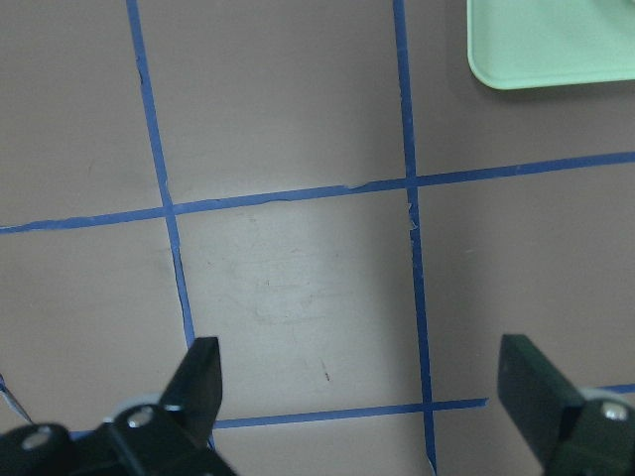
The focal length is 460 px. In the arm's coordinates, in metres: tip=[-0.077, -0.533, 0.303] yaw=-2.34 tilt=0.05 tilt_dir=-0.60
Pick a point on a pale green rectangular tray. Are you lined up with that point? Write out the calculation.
Pale green rectangular tray: at (526, 44)
Going straight down, the gripper lands at: (347, 228)
Error right in the picture ≈ 0.161 m
Error up in the picture ≈ 0.167 m
Picture right, in the arm's axes = (cos(yaw), sin(yaw)) = (cos(-2.34), sin(-2.34)) = (-0.696, -0.718)
Picture up, in the arm's axes = (-sin(yaw), cos(yaw)) = (0.718, -0.696)
Move = error right * picture right + error up * picture up = 0.161 * (-0.696, -0.718) + 0.167 * (0.718, -0.696) = (0.008, -0.232) m
Goal = tip + move = (-0.077, -0.533) + (0.008, -0.232) = (-0.069, -0.765) m
Length of the move = sqrt(0.008^2 + (-0.232)^2) = 0.232 m
Lined up (within 0.02 m)? 0.232 >= 0.02, so no
